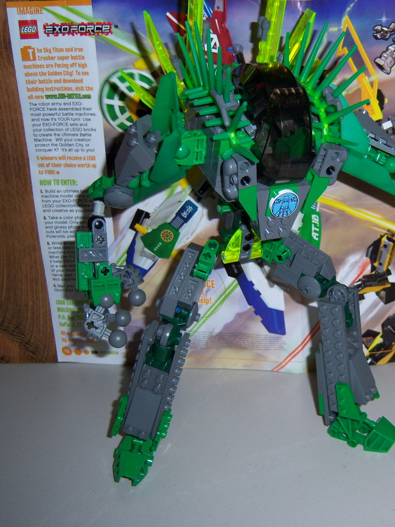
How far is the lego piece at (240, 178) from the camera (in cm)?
36.8
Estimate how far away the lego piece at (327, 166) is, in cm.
38.5
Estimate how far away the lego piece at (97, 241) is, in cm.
40.1
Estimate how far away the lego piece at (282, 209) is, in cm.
39.0
